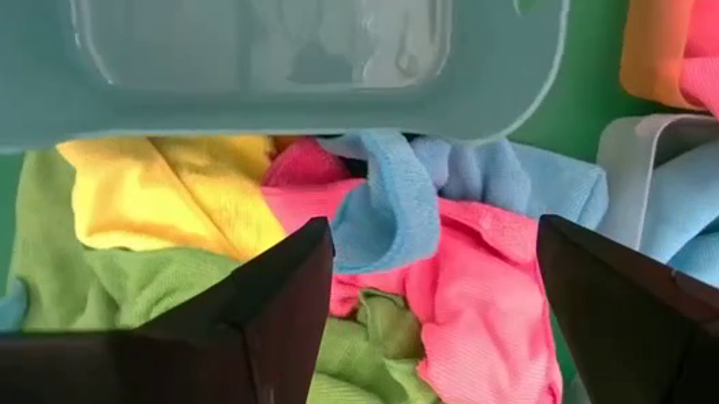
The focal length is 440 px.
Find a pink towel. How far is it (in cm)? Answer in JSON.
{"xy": [472, 290], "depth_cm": 24.1}
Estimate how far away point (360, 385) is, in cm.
25.2
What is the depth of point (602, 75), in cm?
32.5
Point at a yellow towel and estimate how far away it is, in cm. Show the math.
Pixel: (167, 194)
Edge pixels: (72, 198), (262, 198)
Apparent size = 262 - 72 = 190 px
Real size ~ 10.5 cm
Depth = focal length * real size / apparent size = 440 * 10.5 / 190 = 24.3 cm
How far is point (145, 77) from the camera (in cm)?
28.1
